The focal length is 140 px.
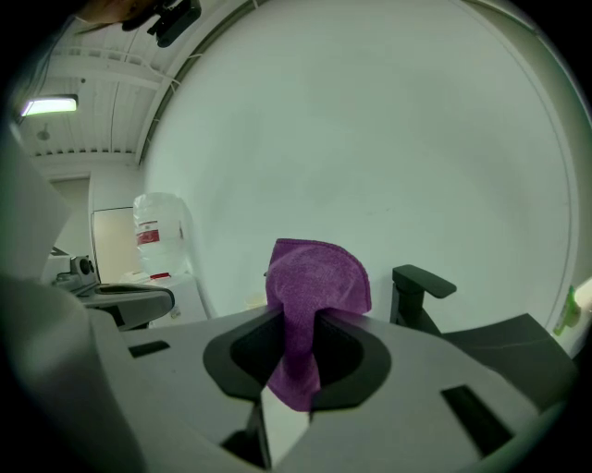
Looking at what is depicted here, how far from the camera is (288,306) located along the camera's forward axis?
9.1 cm

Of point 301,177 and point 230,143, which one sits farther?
point 230,143

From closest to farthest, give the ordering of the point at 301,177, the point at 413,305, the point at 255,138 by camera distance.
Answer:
the point at 413,305 < the point at 301,177 < the point at 255,138

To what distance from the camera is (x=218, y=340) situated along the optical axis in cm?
5.0

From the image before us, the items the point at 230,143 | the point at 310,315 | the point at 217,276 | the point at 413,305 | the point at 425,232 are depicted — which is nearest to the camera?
the point at 310,315

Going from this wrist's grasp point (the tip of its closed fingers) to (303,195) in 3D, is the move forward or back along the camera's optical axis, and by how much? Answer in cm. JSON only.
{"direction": "forward", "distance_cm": 20.2}

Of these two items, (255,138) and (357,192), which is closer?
(357,192)

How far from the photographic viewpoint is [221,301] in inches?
22.40

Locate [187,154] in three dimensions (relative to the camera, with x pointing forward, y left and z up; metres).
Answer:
(0.567, 0.591, 0.438)

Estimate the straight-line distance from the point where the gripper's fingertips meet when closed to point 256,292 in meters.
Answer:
0.37

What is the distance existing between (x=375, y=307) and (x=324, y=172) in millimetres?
313

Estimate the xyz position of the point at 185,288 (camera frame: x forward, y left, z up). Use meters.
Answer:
(0.593, 0.591, -0.275)

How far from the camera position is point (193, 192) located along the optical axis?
0.56 metres

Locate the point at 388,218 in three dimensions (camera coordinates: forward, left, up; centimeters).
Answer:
(23.5, -16.9, 3.4)

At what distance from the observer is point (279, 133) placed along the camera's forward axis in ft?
1.02

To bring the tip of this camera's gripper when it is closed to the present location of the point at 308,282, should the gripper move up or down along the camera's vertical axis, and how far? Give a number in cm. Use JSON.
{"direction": "up", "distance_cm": 2.2}

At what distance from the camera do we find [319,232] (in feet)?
1.00

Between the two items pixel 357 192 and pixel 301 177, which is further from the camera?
pixel 301 177

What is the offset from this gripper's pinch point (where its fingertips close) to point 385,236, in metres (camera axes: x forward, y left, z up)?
(0.135, -0.174, 0.052)

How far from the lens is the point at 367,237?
258mm

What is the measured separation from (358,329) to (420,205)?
0.853ft

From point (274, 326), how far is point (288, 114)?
1.415 feet

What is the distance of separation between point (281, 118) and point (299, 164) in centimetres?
15.2

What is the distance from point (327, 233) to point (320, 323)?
0.745 ft

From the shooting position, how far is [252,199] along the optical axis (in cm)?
38.3

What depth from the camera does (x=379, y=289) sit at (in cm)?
25.7

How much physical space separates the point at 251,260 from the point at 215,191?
0.987ft
